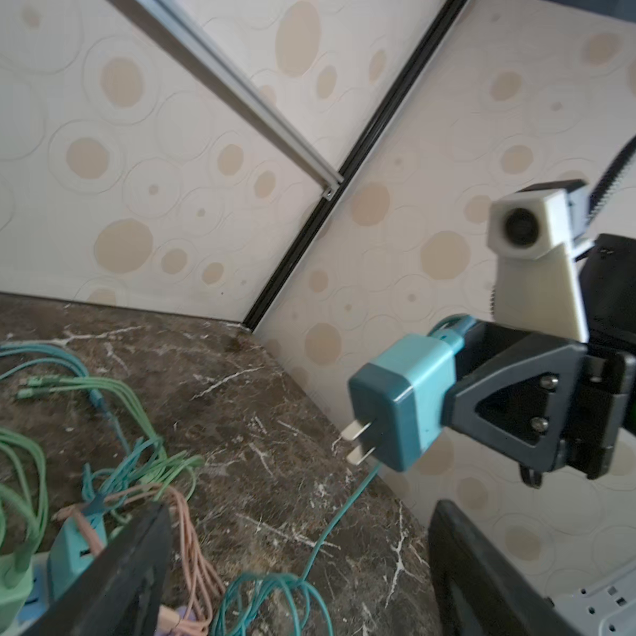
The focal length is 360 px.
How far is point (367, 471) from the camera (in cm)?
73.1
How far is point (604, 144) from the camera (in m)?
0.665
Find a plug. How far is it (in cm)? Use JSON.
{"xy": [398, 389], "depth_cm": 14.2}
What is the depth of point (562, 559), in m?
0.652
